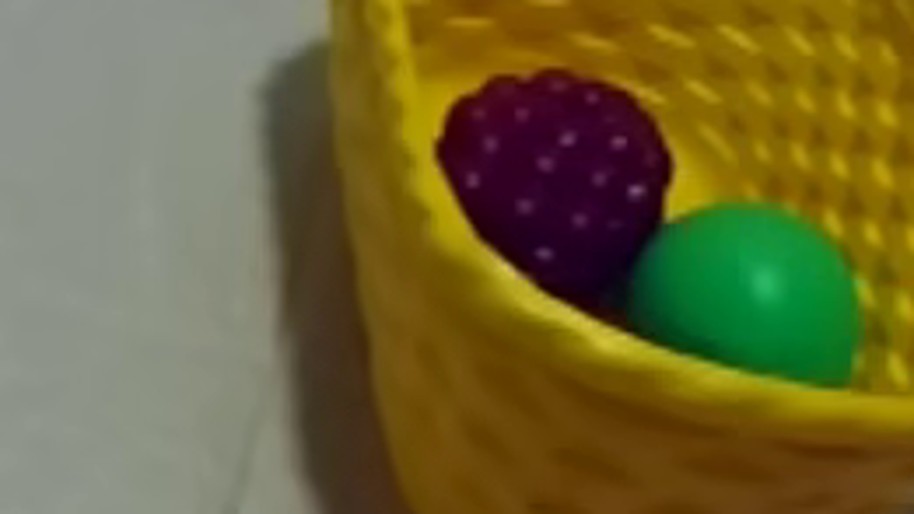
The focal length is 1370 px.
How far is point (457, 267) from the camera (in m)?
0.241
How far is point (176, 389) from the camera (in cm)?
33.4
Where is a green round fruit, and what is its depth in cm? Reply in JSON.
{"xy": [751, 281], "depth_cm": 34.8}
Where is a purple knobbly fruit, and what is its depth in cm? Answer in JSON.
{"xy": [555, 169], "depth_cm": 36.6}
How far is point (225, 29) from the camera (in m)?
0.436
